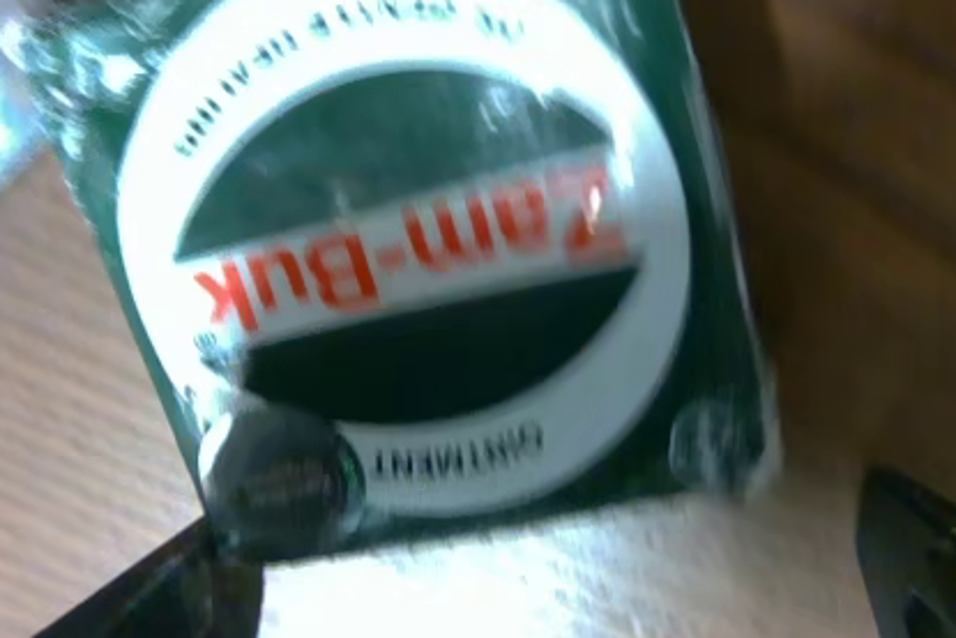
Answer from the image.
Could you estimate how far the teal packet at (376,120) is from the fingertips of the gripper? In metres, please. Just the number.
0.059
